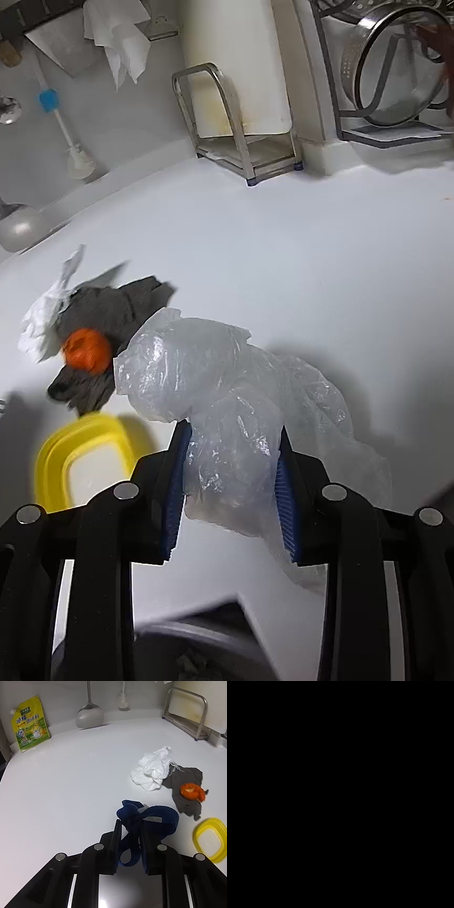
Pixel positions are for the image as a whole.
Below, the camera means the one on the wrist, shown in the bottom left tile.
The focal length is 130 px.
What depth would a depth sensor at the camera report for the crumpled white tissue near (153, 769), in cm? Answer in JSON. Answer: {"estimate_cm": 21.0}
What's the z-distance of the white counter near (69, 787) from the camera, in cm? Answer in JSON. Answer: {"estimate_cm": 23.9}
Estimate how far from the lens the orange peel near (192, 791) is. Answer in cm. Answer in JSON. Answer: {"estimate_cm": 18.4}
Estimate the distance from the camera to the bottle brush near (123, 695). Answer in cm. Answer in JSON. Answer: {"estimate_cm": 35.7}
distance camera point (226, 808)
Answer in cm. Answer in JSON. Answer: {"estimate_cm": 18.3}
